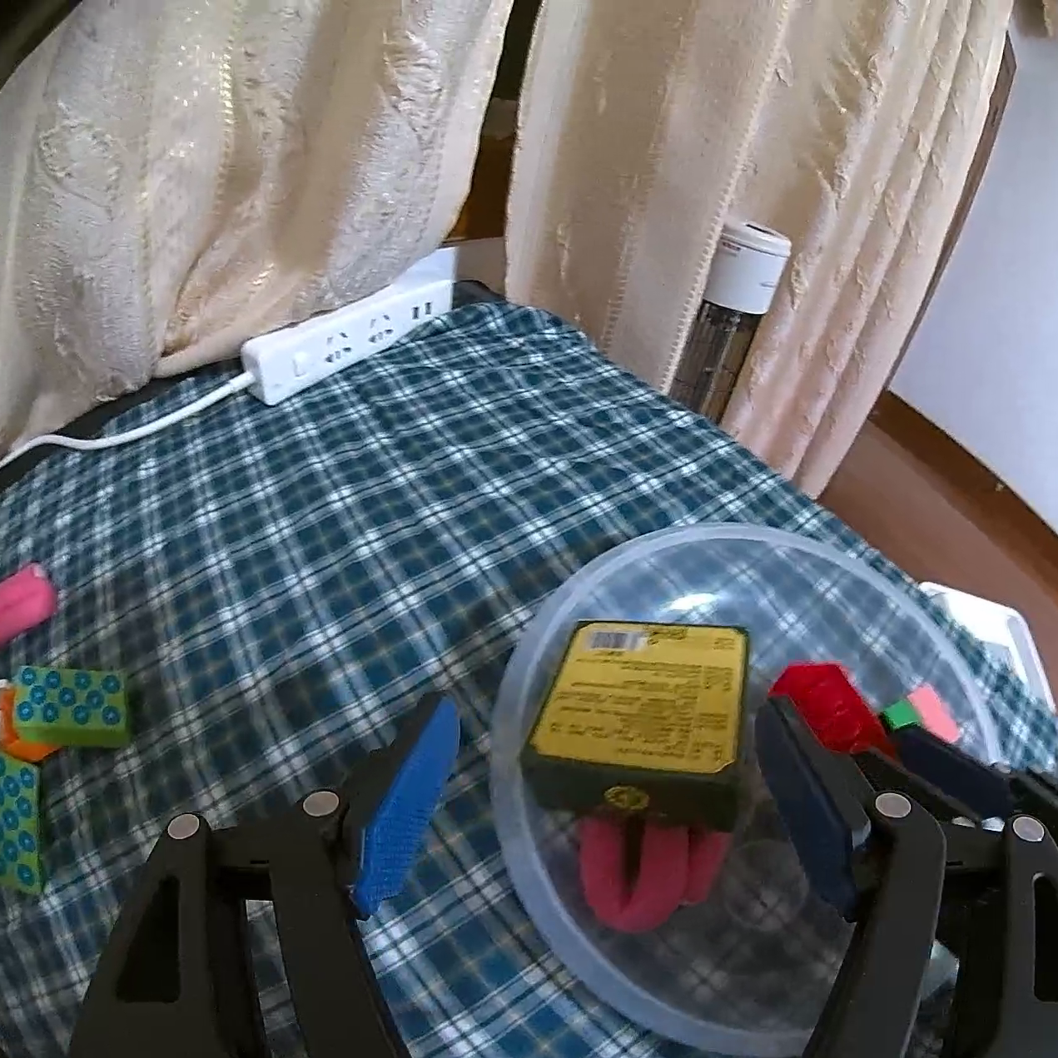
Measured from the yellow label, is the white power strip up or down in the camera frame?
Up.
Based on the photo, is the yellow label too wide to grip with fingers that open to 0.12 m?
No.
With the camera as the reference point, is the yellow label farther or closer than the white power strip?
Closer.
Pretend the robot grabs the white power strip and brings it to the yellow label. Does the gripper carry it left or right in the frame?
Right.
